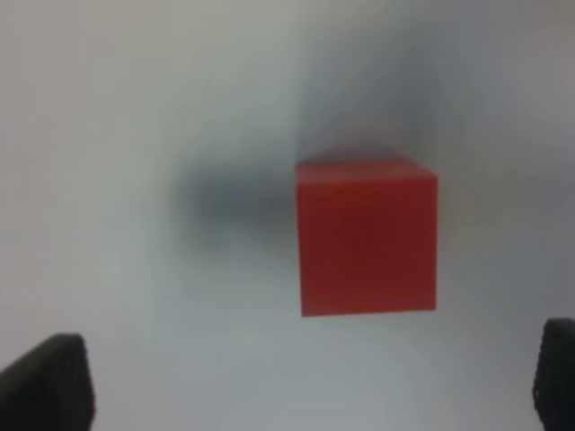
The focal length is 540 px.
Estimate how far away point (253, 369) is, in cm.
21.9
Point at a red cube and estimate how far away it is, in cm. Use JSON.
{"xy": [366, 211], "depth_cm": 15.9}
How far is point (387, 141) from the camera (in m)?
0.198
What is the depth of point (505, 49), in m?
0.190
